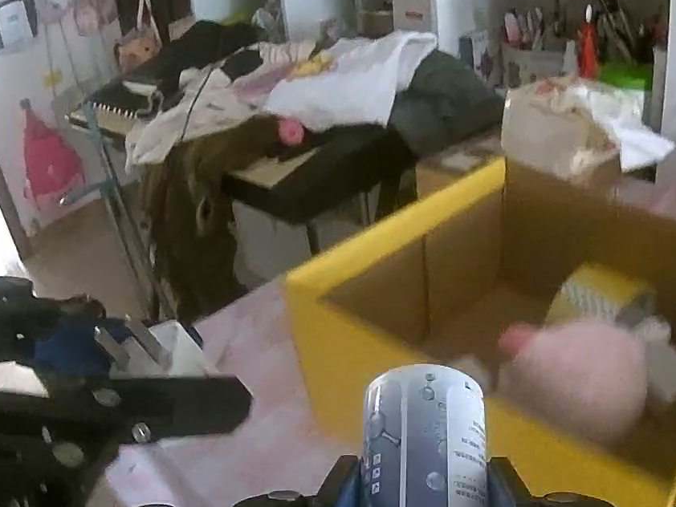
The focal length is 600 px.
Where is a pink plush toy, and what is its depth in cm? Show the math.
Location: (580, 375)
Edges: (499, 343), (646, 399)
Span in pixels = √((646 − 499)² + (399 − 343)²) = 157 px
Real span ≈ 8.1 cm
Distance from the camera = focal length × real span ÷ span in pixels = 600 × 8.1 ÷ 157 = 31.0 cm
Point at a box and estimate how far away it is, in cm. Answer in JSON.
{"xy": [433, 281], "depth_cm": 43.2}
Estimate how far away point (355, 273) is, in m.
0.365
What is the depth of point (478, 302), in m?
0.491
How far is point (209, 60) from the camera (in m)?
0.890
